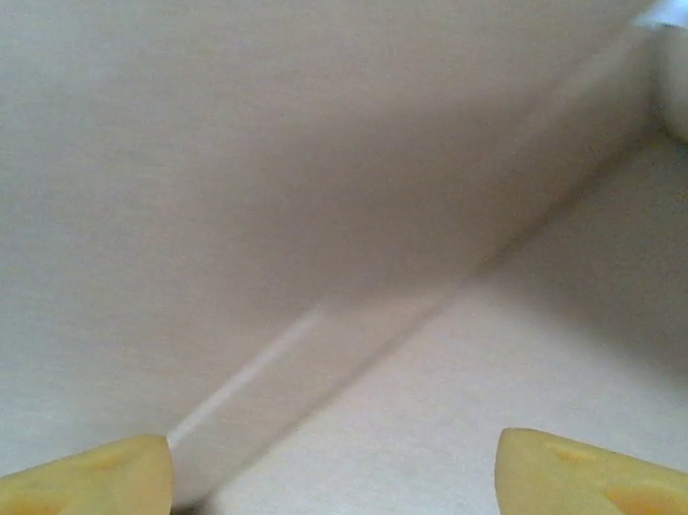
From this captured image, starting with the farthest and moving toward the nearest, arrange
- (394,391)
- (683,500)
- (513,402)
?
(394,391), (513,402), (683,500)

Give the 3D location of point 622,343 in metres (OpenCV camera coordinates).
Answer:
(0.096, 0.030, 0.177)

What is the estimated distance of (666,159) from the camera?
0.190 meters

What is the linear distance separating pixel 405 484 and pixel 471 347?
0.193 feet

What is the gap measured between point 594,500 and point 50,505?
73mm

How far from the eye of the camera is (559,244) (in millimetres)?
199

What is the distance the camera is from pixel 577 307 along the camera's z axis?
0.188 metres

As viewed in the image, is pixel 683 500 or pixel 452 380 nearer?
pixel 683 500

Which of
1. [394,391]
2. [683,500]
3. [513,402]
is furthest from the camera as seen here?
[394,391]

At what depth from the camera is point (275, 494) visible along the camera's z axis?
21.9 centimetres

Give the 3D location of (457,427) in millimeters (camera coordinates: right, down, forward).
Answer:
(43, 65, 194)

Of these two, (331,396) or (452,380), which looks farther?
(331,396)

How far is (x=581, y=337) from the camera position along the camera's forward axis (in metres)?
0.184

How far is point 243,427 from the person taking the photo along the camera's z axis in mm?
214

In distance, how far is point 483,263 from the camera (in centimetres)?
21.0

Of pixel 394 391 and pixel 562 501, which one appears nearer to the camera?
pixel 562 501

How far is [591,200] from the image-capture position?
0.198 metres

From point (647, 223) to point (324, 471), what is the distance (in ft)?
0.516

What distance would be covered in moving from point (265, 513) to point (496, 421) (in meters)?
0.108

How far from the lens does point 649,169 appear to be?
0.192m

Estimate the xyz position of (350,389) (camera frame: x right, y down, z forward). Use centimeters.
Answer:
(0.3, 5.7, 22.0)

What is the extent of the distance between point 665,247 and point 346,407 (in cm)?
13.5
